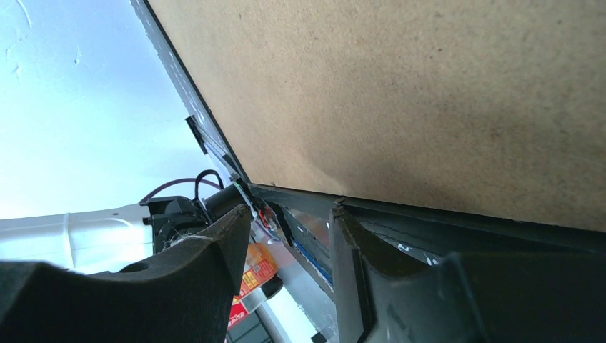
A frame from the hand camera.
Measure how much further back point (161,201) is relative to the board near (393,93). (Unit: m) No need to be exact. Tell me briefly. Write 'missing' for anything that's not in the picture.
The front-to-back separation from the board near (393,93) back to point (161,201) is 0.31 meters.
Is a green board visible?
no
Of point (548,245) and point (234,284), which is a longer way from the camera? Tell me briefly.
Of point (548,245) and point (234,284), the one farther from the camera is point (234,284).
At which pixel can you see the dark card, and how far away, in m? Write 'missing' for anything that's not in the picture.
missing
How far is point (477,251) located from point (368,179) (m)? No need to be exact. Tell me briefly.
The segment joining point (477,251) and point (368,179) has a length of 0.05 meters.
